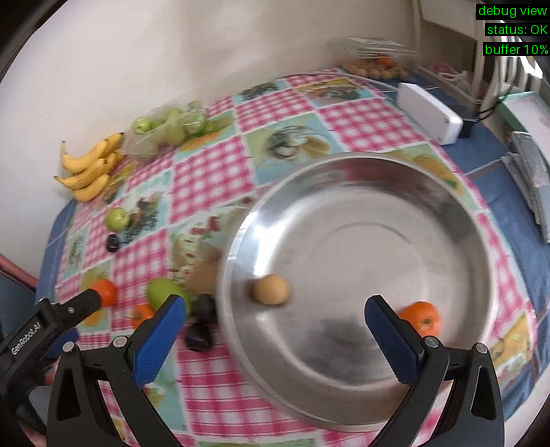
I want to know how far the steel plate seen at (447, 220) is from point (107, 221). 44.6 cm
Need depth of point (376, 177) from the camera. 18.9 cm
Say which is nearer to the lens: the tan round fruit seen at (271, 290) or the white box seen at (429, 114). the tan round fruit
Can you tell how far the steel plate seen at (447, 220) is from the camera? 15.0 cm
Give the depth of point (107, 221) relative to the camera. 26.1 cm
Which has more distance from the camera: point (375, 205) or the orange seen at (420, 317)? point (375, 205)
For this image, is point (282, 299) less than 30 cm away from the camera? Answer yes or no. yes
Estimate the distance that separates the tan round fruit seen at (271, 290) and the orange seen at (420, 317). 11.8 cm
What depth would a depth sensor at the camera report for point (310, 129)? 26.9 cm
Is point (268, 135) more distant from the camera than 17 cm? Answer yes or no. yes
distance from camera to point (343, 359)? 14.1 cm
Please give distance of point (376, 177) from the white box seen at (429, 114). 16.2 cm
